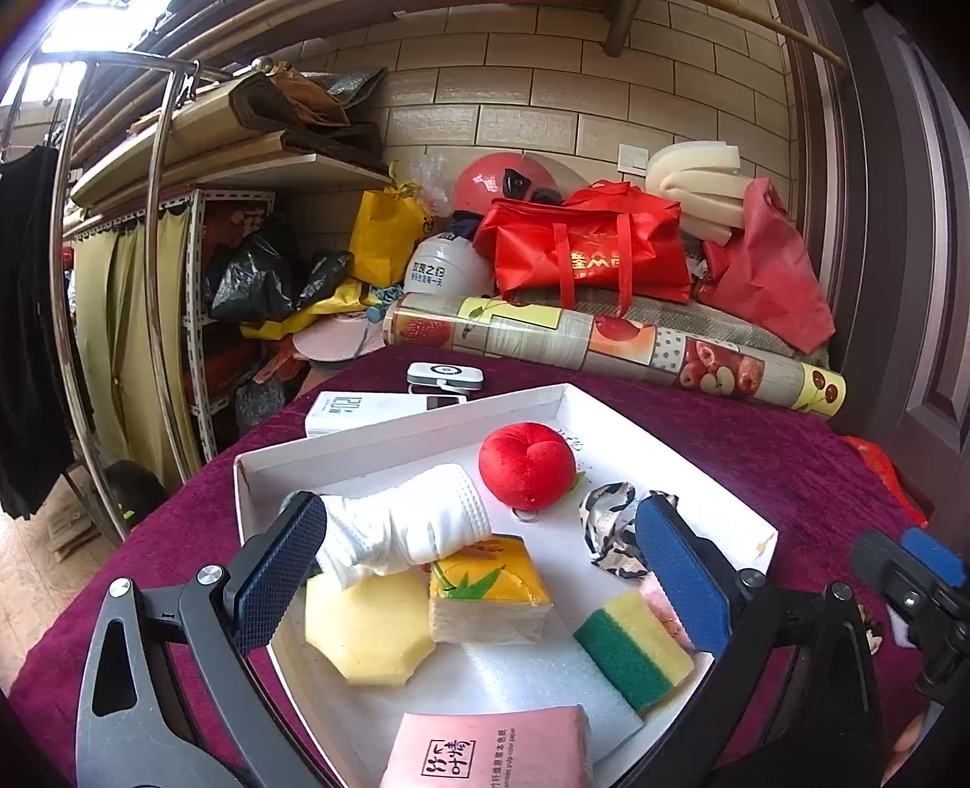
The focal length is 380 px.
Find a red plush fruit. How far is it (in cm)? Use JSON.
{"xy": [525, 464], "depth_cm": 23.4}
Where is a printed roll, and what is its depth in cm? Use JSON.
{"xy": [606, 345], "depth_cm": 55.3}
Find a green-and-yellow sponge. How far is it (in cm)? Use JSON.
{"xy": [634, 648], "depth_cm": 12.9}
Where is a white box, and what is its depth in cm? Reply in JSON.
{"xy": [358, 410], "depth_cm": 32.0}
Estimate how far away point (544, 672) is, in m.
0.136
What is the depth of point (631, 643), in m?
0.131
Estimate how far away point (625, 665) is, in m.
0.129
